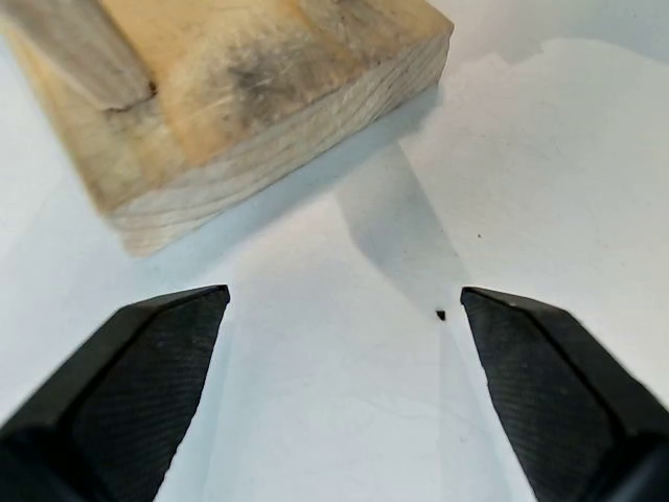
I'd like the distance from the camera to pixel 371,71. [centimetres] Roughly 12.0cm.
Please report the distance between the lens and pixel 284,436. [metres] It's 0.102m away.
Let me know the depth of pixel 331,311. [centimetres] 11.7cm.
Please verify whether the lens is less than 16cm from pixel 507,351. yes
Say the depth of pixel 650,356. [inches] Close to 4.4in.
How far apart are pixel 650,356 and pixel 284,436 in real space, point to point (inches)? Somewhere around 5.1in.
